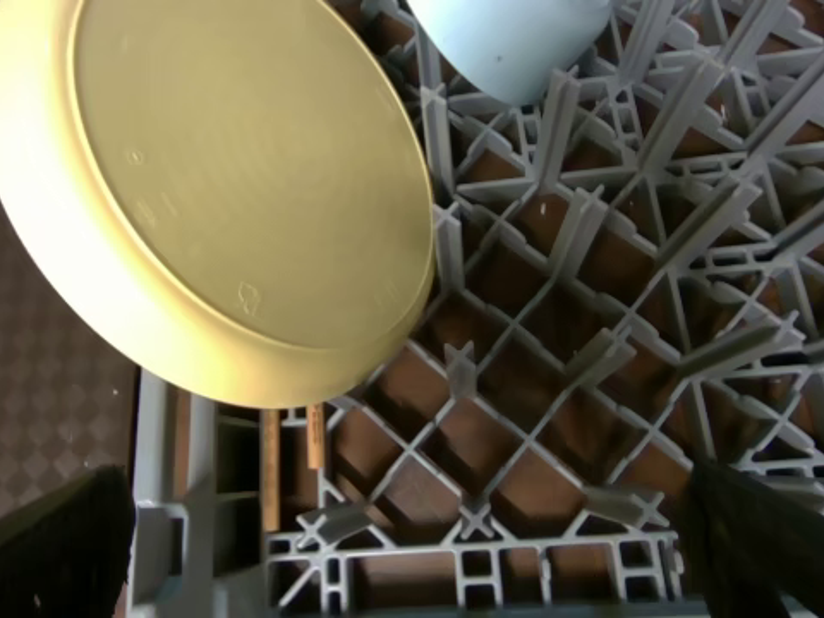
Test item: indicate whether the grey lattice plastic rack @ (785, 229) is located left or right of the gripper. right
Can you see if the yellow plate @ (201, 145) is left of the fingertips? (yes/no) yes
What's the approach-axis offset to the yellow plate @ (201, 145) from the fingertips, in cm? approximately 10.5 cm
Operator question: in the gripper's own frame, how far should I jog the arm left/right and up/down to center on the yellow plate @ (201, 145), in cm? 6.1 cm to the left, then 4.5 cm up
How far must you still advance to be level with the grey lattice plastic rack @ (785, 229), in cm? approximately 18.5 cm
